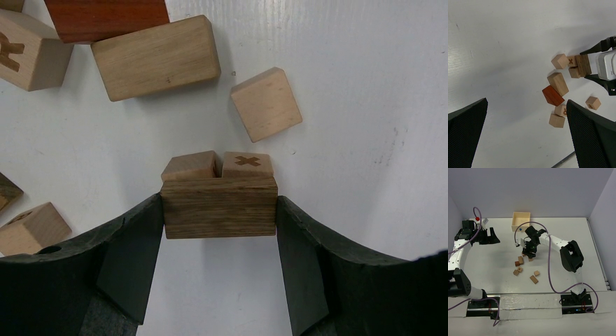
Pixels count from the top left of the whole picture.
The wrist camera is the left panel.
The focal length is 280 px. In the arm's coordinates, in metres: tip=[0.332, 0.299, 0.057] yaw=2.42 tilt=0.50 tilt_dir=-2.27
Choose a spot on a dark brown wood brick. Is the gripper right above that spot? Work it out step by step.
Dark brown wood brick: pixel (219, 203)
Where the gripper would land: (219, 200)
Error right in the picture ≈ 0.001 m
Error up in the picture ≈ 0.002 m
Picture right, in the arm's axes = (cos(yaw), sin(yaw)) = (cos(2.42), sin(2.42)) = (-0.751, 0.661)
Picture up, in the arm's axes = (-sin(yaw), cos(yaw)) = (-0.661, -0.751)
Move = error right * picture right + error up * picture up = 0.001 * (-0.751, 0.661) + 0.002 * (-0.661, -0.751) = (-0.002, -0.001) m
Goal = tip + move = (0.332, 0.299) + (-0.002, -0.001) = (0.330, 0.298) m
Length of the move = sqrt((-0.002)^2 + (-0.001)^2) = 0.002 m
Lined up (within 0.02 m)? 0.002 < 0.02, so yes
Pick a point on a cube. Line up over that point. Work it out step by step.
Cube: pixel (266, 104)
Where the gripper would land: (219, 200)
Error right in the picture ≈ 0.024 m
Error up in the picture ≈ 0.049 m
Picture right, in the arm's axes = (cos(yaw), sin(yaw)) = (cos(2.42), sin(2.42)) = (-0.751, 0.661)
Picture up, in the arm's axes = (-sin(yaw), cos(yaw)) = (-0.661, -0.751)
Move = error right * picture right + error up * picture up = 0.024 * (-0.751, 0.661) + 0.049 * (-0.661, -0.751) = (-0.050, -0.021) m
Goal = tip + move = (0.332, 0.299) + (-0.050, -0.021) = (0.282, 0.278) m
Length of the move = sqrt((-0.050)^2 + (-0.021)^2) = 0.054 m
Lined up to begin with (within 0.02 m)? 0.054 >= 0.02, so no
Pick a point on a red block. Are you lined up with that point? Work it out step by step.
Red block: pixel (105, 17)
Where the gripper would land: (219, 200)
Error right in the picture ≈ -0.054 m
Error up in the picture ≈ 0.091 m
Picture right, in the arm's axes = (cos(yaw), sin(yaw)) = (cos(2.42), sin(2.42)) = (-0.751, 0.661)
Picture up, in the arm's axes = (-sin(yaw), cos(yaw)) = (-0.661, -0.751)
Move = error right * picture right + error up * picture up = -0.054 * (-0.751, 0.661) + 0.091 * (-0.661, -0.751) = (-0.020, -0.104) m
Goal = tip + move = (0.332, 0.299) + (-0.020, -0.104) = (0.312, 0.195) m
Length of the move = sqrt((-0.020)^2 + (-0.104)^2) = 0.106 m
Lined up (within 0.02 m)? 0.106 >= 0.02, so no
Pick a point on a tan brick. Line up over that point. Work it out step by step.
Tan brick: pixel (155, 57)
Where the gripper would land: (219, 200)
Error right in the picture ≈ -0.031 m
Error up in the picture ≈ 0.073 m
Picture right, in the arm's axes = (cos(yaw), sin(yaw)) = (cos(2.42), sin(2.42)) = (-0.751, 0.661)
Picture up, in the arm's axes = (-sin(yaw), cos(yaw)) = (-0.661, -0.751)
Move = error right * picture right + error up * picture up = -0.031 * (-0.751, 0.661) + 0.073 * (-0.661, -0.751) = (-0.025, -0.075) m
Goal = tip + move = (0.332, 0.299) + (-0.025, -0.075) = (0.307, 0.224) m
Length of the move = sqrt((-0.025)^2 + (-0.075)^2) = 0.079 m
Lined up to begin with (within 0.02 m)? 0.079 >= 0.02, so no
